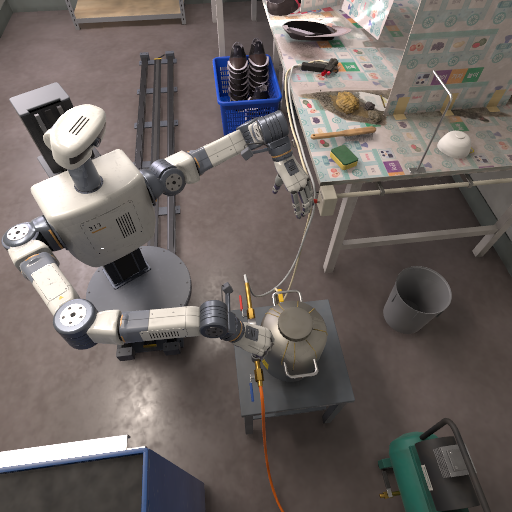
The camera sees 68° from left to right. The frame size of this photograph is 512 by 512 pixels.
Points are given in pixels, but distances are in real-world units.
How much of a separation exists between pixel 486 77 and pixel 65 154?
1576 mm

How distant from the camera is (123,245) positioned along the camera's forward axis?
1224 mm

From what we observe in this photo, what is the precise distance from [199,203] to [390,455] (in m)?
1.62

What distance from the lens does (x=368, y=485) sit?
147.9 cm

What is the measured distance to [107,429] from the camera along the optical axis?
5.194 feet

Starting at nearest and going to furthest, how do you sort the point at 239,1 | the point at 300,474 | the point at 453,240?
the point at 300,474
the point at 453,240
the point at 239,1

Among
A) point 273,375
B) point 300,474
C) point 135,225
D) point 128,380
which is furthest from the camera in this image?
point 128,380

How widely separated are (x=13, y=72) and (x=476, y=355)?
3.80 m

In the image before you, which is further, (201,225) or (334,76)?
(201,225)

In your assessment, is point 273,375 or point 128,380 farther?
point 128,380

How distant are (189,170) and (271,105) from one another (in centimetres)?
146.3

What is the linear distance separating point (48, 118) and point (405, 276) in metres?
1.54

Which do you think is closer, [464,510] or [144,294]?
[464,510]

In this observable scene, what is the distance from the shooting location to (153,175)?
1163mm

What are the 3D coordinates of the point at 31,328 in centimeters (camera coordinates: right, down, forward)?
(-108.5, 35.0, 183.2)

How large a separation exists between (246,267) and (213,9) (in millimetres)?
2743

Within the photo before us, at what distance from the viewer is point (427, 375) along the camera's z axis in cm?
172.2

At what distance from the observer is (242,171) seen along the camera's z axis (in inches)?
96.50

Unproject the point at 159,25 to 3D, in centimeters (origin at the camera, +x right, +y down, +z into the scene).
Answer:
(-89.7, -214.4, 352.5)

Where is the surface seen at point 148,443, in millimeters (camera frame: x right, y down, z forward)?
(-441, 769, 1555)

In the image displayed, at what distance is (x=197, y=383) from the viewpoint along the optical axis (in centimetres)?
169.3

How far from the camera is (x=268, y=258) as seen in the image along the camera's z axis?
2.07 metres

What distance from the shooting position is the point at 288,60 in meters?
1.83
